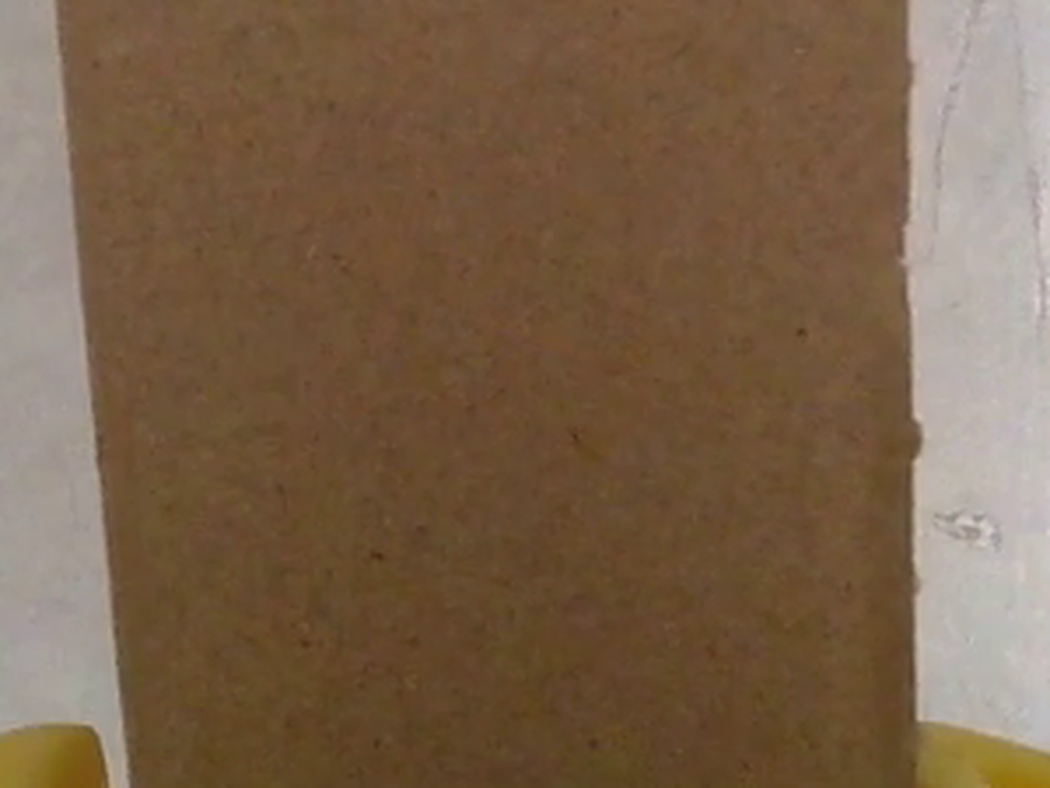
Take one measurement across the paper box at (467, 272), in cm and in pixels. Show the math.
Real size ≈ 4.0 cm
Edge pixels: (85, 287), (899, 256)
Size in the image = sqrt((899 - 85)^2 + (287 - 256)^2) = 815 px
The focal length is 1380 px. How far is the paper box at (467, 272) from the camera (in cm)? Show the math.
Depth = focal length * real size / size in the image = 1380 * 4.0 / 815 = 6.8 cm
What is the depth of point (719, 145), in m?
0.067
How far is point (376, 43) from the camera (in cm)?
6.7
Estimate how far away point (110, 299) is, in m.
0.069
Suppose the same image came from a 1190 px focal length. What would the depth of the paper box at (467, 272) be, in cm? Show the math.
Depth = focal length * real size / size in the image = 1190 * 4.0 / 815 = 5.8 cm
